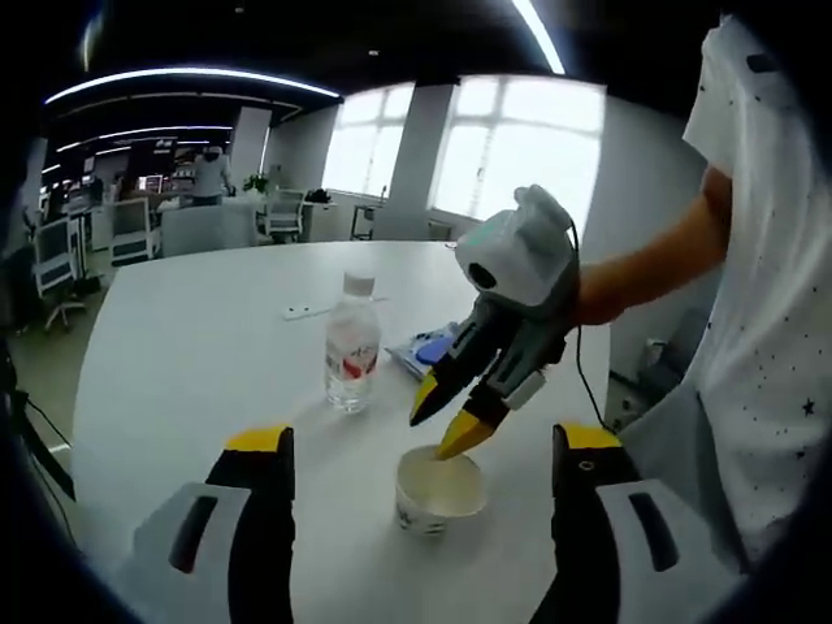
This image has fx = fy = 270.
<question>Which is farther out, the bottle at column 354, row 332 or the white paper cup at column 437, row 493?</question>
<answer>Between the bottle at column 354, row 332 and the white paper cup at column 437, row 493, the more distant from the lens is the bottle.</answer>
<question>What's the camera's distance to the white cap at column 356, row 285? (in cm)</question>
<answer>In camera coordinates, the white cap at column 356, row 285 has a depth of 26.2 cm.</answer>
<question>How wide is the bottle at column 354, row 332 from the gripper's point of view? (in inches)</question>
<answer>The physical width of the bottle at column 354, row 332 comes out to 2.2 in.</answer>
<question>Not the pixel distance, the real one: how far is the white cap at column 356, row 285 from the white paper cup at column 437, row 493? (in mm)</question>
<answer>The vector from the white cap at column 356, row 285 to the white paper cup at column 437, row 493 has a length of 204 mm.</answer>
